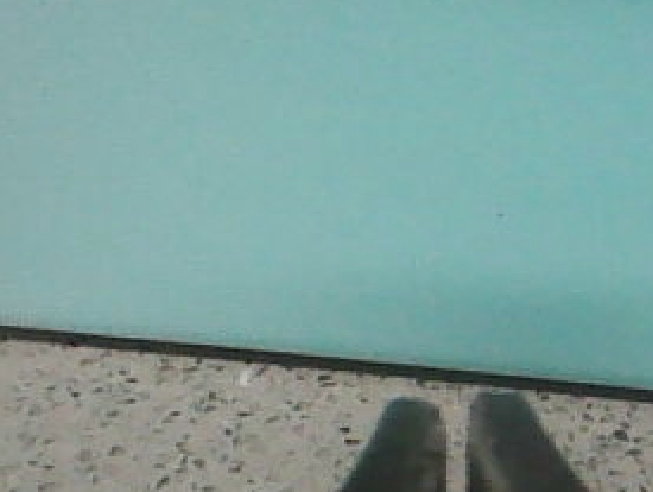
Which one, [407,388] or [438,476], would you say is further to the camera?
[407,388]

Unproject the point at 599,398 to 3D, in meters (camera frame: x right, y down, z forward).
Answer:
(0.052, 0.029, 0.219)

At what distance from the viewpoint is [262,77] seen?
18.4 centimetres

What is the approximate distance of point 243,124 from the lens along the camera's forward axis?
19.0 centimetres

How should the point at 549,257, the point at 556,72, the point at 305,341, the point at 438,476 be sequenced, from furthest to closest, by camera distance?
the point at 305,341, the point at 549,257, the point at 556,72, the point at 438,476

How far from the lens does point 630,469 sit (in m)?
0.205

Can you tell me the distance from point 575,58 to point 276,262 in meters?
0.066

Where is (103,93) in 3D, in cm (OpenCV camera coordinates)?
(-3.5, -2.4, 19.0)

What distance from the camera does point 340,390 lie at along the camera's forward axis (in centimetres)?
22.1

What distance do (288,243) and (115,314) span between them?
0.126ft

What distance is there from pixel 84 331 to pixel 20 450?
0.089ft

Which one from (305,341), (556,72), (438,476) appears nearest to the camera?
(438,476)

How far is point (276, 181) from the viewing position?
19.6cm

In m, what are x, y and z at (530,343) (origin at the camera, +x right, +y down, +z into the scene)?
(0.037, 0.018, 0.210)

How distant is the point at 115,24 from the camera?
182mm

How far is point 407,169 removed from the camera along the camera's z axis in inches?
7.49

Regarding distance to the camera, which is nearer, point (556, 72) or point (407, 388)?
point (556, 72)

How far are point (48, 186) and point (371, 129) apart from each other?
57mm

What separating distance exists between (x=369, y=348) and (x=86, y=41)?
75mm

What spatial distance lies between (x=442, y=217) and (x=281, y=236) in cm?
2.8

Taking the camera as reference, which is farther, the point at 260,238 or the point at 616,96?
the point at 260,238

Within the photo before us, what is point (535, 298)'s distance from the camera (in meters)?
0.203

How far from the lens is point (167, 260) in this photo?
21.1 cm
